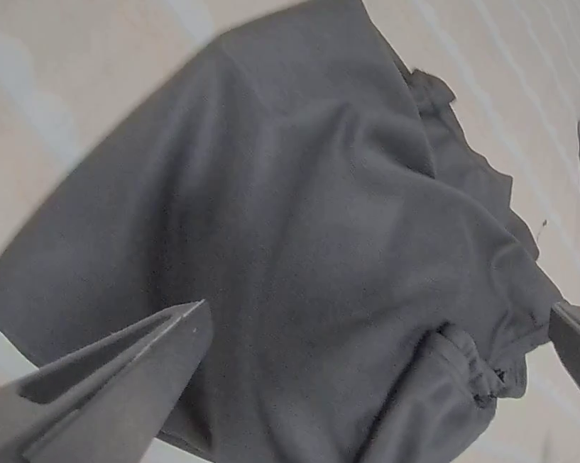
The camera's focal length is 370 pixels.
The point at (70, 196) lies at roughly 130 mm from the camera.
In the depth comparison of the point at (433, 279) and the point at (298, 325), the closer one is the point at (298, 325).
Between the point at (521, 221) and the point at (84, 33), the one that comes first in depth is the point at (84, 33).
The point at (527, 186) sits 296 mm from the camera.
The point at (473, 130) has a depth from the camera of 251 mm.
